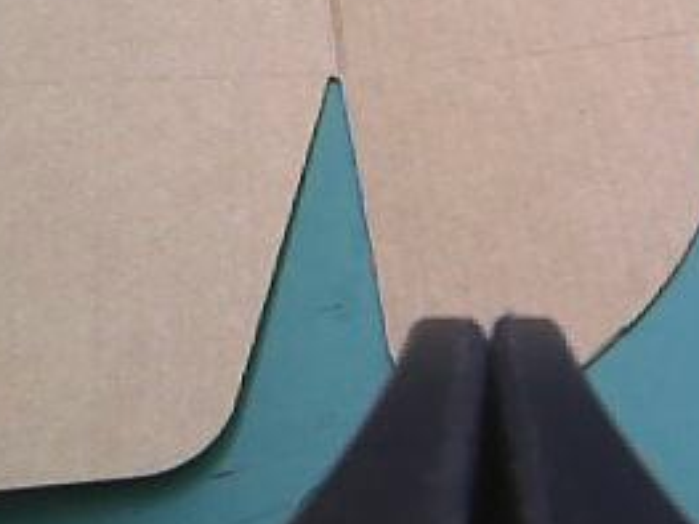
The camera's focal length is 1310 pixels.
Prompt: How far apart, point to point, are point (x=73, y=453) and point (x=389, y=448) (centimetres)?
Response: 19.7 cm.

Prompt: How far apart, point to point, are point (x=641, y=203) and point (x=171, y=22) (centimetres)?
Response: 12.7 cm.

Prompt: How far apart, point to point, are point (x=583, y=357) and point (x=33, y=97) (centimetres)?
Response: 14.5 cm.

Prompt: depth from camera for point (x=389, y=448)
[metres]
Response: 0.096 m.

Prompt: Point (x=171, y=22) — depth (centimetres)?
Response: 33.6 cm.

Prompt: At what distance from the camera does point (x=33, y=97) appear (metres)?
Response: 0.324 m.

